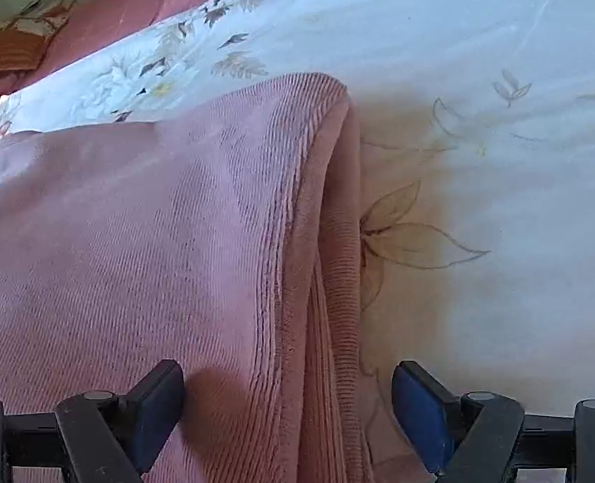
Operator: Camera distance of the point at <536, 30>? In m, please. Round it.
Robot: 0.24
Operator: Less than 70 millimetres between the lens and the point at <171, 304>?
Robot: no
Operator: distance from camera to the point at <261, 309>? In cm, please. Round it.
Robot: 13
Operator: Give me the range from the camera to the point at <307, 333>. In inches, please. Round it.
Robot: 5
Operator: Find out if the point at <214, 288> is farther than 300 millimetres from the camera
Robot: no
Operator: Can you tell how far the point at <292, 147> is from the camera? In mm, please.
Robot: 170
